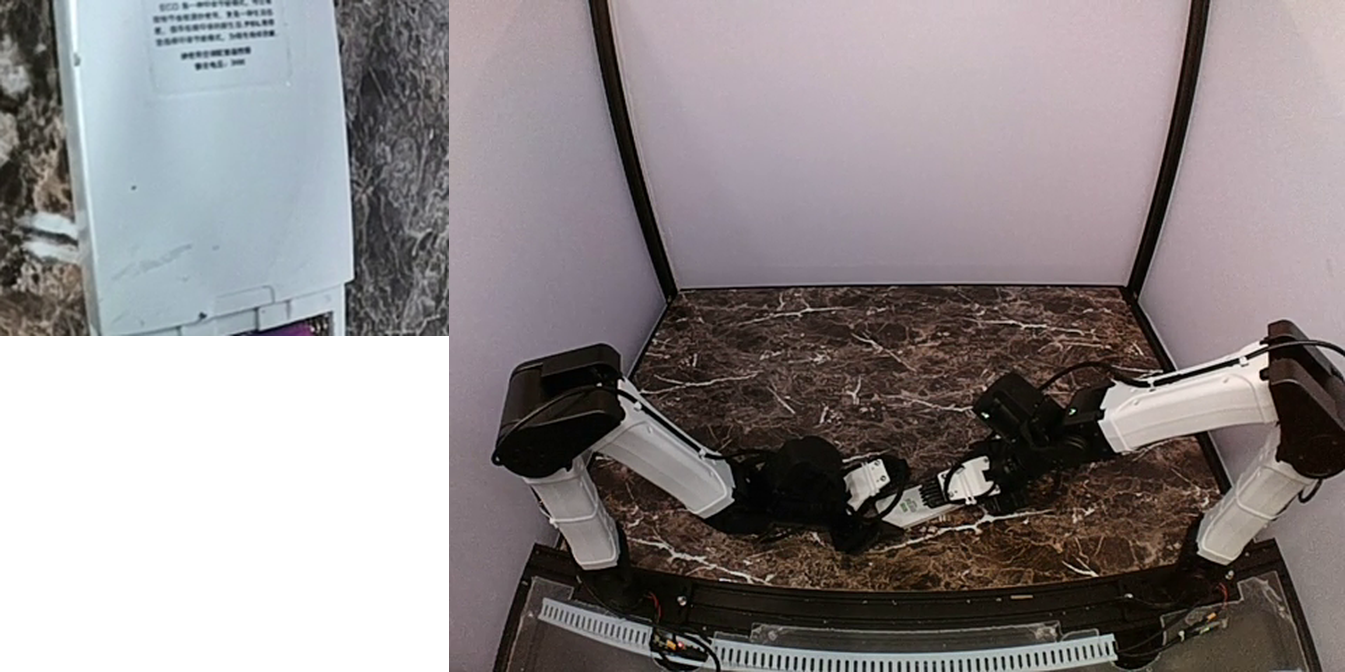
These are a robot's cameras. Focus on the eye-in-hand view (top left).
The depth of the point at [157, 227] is 104 millimetres.
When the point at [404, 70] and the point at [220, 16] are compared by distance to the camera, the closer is the point at [220, 16].
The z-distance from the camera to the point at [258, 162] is 111 millimetres.
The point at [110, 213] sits 100 millimetres from the camera.
